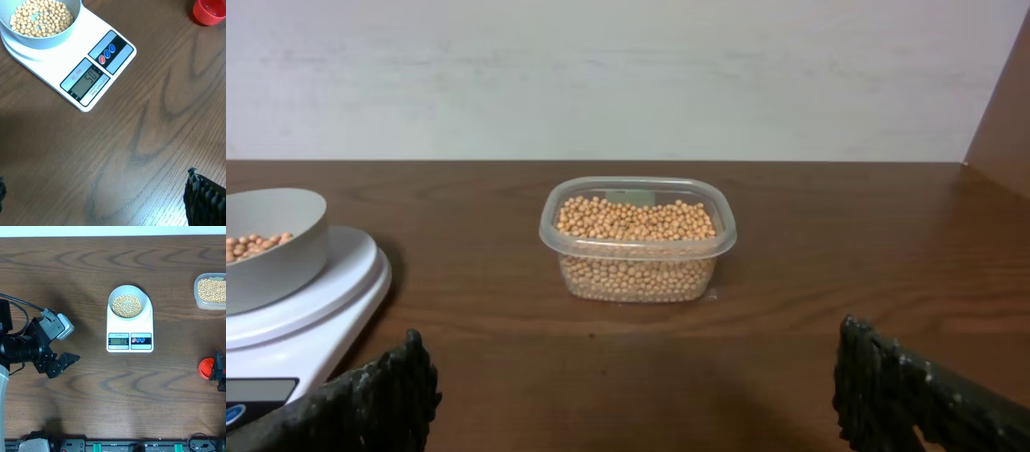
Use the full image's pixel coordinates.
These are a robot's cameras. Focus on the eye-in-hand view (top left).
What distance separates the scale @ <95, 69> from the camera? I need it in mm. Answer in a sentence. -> The distance from the camera to the scale @ <95, 69> comes out to 340 millimetres.
